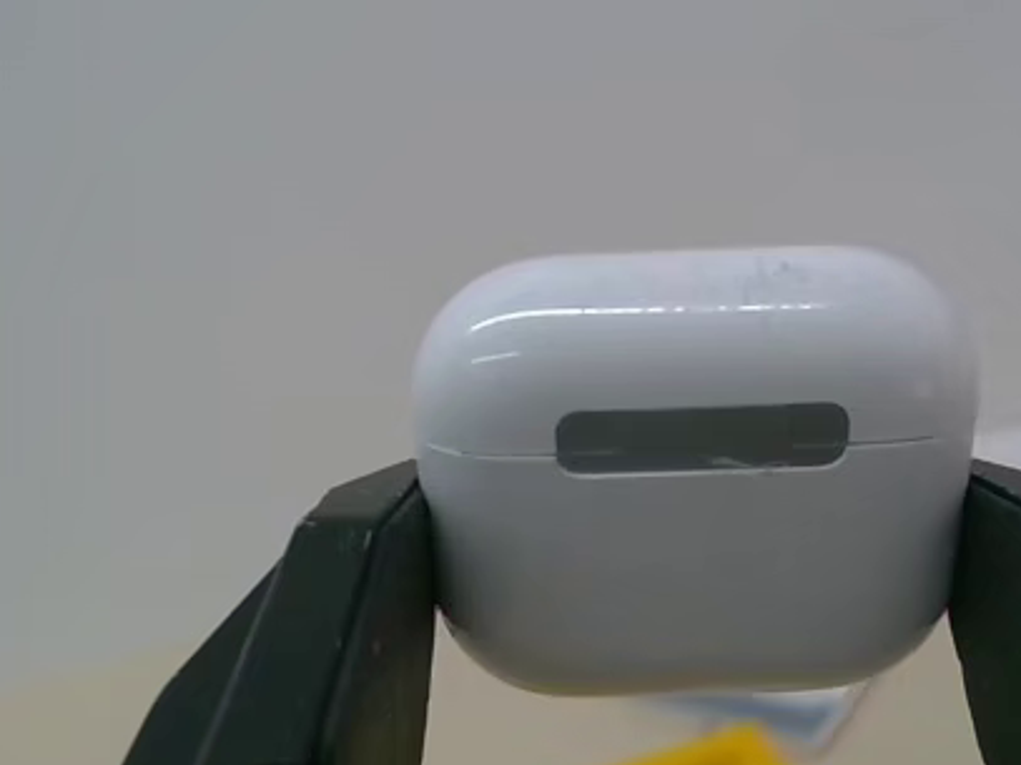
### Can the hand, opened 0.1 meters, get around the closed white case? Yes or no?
yes

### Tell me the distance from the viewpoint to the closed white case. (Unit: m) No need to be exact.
0.09

